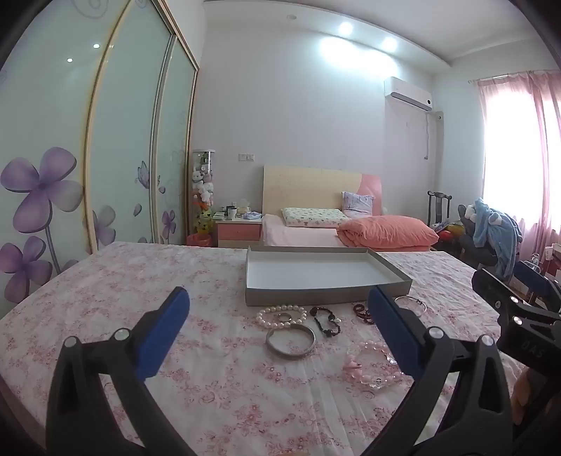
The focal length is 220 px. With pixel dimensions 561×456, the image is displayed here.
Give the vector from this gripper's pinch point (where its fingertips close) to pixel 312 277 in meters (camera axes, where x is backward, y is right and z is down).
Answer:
(-0.314, 0.069, 0.069)

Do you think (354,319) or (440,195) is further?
(440,195)

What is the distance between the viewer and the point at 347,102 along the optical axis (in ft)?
7.410

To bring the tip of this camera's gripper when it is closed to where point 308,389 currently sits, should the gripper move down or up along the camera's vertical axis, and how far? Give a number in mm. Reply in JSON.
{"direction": "down", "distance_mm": 136}

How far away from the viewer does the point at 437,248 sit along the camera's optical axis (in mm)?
2016

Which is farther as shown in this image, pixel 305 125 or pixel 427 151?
pixel 427 151

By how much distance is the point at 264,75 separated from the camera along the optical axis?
6.804ft

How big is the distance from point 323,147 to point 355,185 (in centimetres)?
58.6

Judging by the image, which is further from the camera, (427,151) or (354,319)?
(427,151)

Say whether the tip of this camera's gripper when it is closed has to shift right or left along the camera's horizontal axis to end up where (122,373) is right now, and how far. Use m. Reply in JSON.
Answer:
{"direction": "left", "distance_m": 0.049}

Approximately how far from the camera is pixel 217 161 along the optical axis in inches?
89.99

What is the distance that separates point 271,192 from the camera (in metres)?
2.364

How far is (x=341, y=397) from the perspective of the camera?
0.548 feet

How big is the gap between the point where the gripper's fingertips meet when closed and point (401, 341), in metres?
0.080

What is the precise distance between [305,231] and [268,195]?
697 millimetres

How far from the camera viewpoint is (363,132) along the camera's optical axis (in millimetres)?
2373

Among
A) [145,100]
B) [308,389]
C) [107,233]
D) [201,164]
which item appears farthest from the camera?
[201,164]

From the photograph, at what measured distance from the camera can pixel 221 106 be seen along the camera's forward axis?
2.125 meters

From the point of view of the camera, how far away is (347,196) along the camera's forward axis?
92.95 inches

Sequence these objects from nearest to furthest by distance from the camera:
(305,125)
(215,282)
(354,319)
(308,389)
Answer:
(308,389)
(354,319)
(215,282)
(305,125)

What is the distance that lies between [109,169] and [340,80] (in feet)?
8.642

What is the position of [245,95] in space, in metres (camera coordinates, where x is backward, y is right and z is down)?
(-2.122, -0.392, -1.529)

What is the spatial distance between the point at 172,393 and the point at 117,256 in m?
0.447

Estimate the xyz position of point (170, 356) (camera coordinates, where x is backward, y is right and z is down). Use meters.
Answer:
(-0.203, -0.133, 0.155)

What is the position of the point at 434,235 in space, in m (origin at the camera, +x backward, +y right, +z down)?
(-1.316, 1.160, 0.052)

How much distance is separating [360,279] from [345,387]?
0.289 m

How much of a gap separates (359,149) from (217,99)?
5.984ft
